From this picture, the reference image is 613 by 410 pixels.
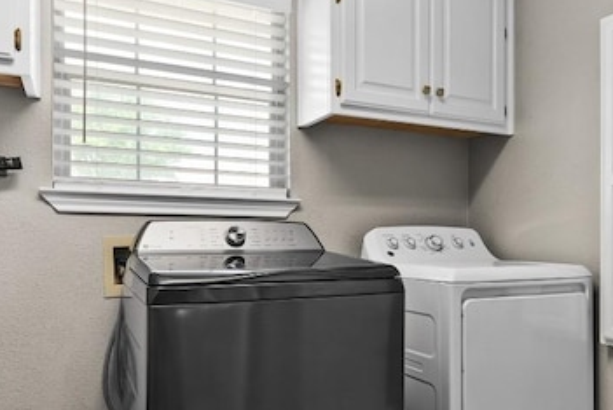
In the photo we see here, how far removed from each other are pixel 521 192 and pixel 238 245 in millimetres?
1353

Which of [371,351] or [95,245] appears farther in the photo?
[95,245]

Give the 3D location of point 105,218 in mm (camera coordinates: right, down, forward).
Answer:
(-749, 58, 2221)

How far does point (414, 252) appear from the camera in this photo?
2515mm

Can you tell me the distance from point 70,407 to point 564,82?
2370 millimetres

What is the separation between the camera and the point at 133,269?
175 cm

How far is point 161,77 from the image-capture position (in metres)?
2.36

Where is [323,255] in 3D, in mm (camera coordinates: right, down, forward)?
(67, 183, 2018)

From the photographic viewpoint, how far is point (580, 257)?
7.48 feet

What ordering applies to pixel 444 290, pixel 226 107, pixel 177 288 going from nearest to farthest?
pixel 177 288, pixel 444 290, pixel 226 107

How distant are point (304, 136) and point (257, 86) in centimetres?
29

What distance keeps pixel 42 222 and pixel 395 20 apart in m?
1.58

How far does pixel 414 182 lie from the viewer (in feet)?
9.16

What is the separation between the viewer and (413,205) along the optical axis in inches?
109

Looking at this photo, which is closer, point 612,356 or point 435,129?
point 612,356

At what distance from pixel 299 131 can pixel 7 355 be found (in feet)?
4.65

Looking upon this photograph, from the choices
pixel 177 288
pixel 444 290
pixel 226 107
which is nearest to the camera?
pixel 177 288

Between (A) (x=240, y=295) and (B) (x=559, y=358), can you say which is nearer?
(A) (x=240, y=295)

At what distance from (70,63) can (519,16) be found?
1957mm

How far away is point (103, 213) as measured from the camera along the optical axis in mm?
2214

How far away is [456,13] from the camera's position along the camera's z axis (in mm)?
2522

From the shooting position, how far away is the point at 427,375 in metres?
1.94

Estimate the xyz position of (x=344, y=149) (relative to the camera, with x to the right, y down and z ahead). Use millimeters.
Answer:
(185, -253, 2637)
